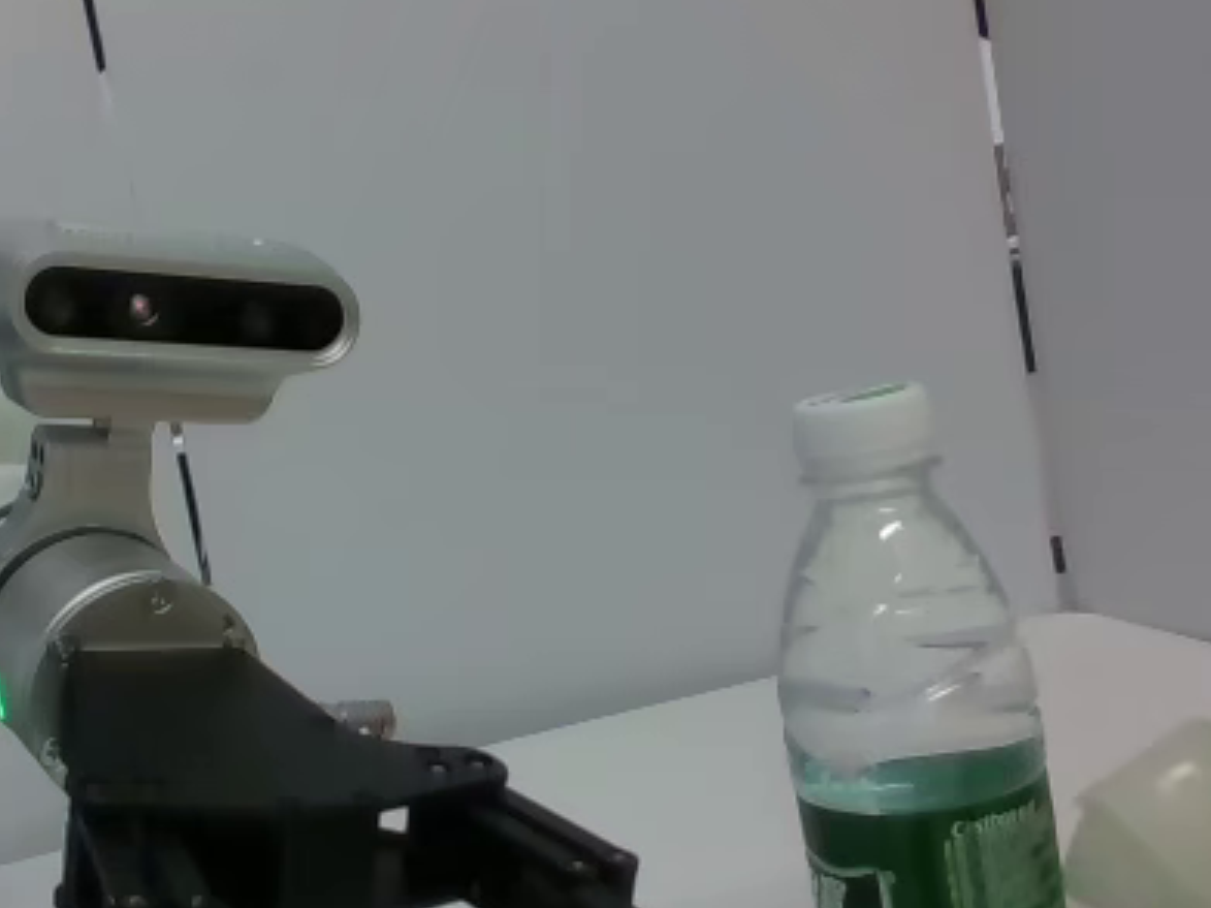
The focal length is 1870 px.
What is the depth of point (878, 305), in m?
0.886
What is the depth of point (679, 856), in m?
0.677
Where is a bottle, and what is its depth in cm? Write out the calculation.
Position in the image: (905, 677)
Edges: (794, 777), (1042, 742)
Size in the image = √((1042 - 794)² + (777 - 742)²) = 250 px
True size ≈ 5.8 cm
Distance from the camera = focal length × true size / size in the image = 1870 × 5.8 / 250 = 43.4 cm
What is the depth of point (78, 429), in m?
0.479
